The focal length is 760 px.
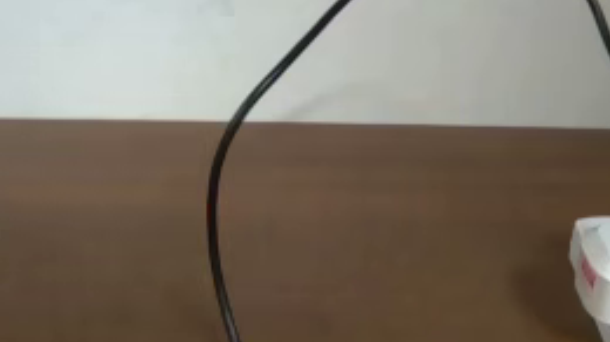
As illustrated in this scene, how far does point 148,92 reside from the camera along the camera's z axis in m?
0.62

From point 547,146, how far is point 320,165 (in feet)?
0.59

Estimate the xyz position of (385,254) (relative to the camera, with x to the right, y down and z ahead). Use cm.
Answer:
(4.8, 5.0, 45.5)

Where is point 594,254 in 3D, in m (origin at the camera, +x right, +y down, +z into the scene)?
(0.136, 0.039, 0.356)

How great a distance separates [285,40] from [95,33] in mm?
149

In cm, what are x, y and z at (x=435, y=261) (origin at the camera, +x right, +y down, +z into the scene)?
(7.7, 5.4, 44.7)

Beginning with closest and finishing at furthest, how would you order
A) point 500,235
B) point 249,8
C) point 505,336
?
1. point 505,336
2. point 500,235
3. point 249,8

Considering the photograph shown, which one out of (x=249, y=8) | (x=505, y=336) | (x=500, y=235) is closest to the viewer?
(x=505, y=336)

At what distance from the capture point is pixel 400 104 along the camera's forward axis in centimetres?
62.0

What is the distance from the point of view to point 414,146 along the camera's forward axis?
1.933 ft

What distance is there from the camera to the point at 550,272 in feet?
1.44

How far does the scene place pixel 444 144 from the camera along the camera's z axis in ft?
1.95

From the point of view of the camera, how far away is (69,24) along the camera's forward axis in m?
0.60

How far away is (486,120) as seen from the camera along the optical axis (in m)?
0.62

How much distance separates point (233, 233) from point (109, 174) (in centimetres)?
12.6

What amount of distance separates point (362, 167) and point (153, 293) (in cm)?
20.2

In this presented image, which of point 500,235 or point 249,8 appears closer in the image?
point 500,235

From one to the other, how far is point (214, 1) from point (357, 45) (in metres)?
0.12

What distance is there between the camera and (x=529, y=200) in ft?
1.69

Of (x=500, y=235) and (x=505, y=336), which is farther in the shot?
(x=500, y=235)

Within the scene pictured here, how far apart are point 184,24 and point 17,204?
0.625ft

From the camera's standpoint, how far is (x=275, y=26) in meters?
0.59

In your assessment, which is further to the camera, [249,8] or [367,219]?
[249,8]
